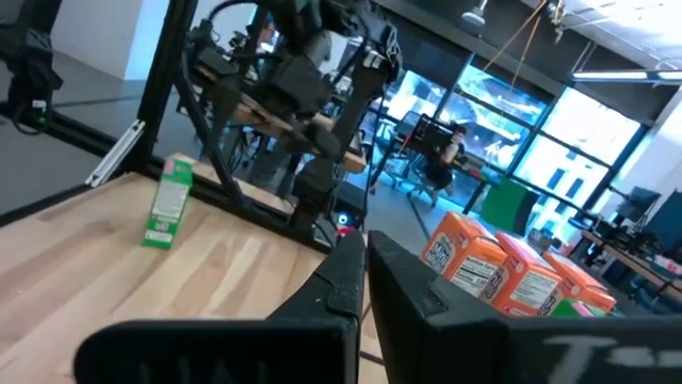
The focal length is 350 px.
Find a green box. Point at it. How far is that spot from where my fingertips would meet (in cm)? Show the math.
Where the fingertips would meet: at (372, 248), depth ~ 10.9 cm
Green box: at (171, 203), depth ~ 50.7 cm
Forward = object depth - fingertip depth = 50.7 - 10.9 = 39.8 cm
Right of the fingertips ~ -25.8 cm
Down from the fingertips ~ 0.2 cm
Distance = sqrt(forward**2 + right**2 + down**2) = sqrt(39.8**2 + (-25.8)**2 + 0.2**2) = 47.4 cm
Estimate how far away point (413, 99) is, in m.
4.616
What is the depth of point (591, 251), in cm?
352.9
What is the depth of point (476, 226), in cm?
35.4
